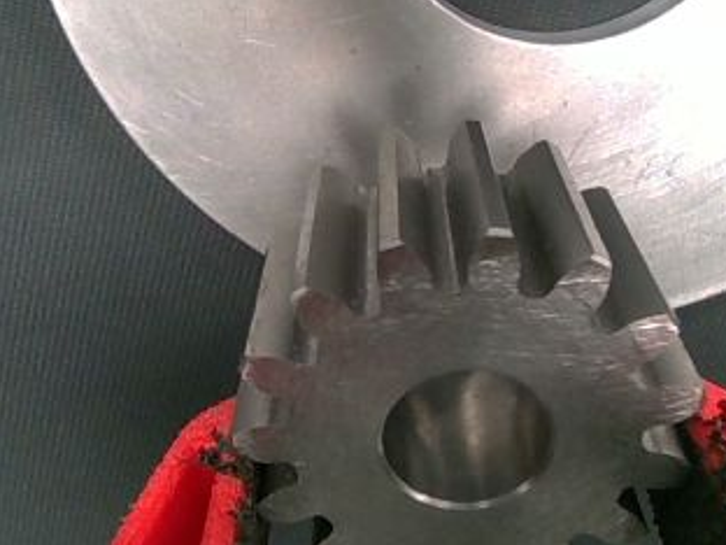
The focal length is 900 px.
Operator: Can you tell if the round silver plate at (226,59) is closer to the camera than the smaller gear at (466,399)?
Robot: Nope.
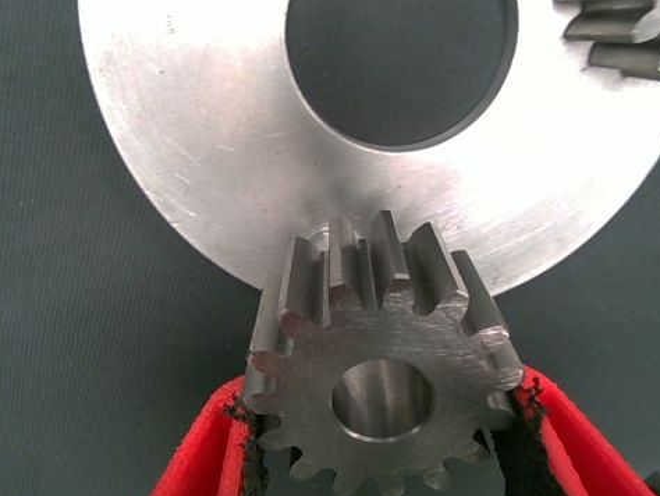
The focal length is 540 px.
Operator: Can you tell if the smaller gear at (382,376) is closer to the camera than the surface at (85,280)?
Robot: Yep.
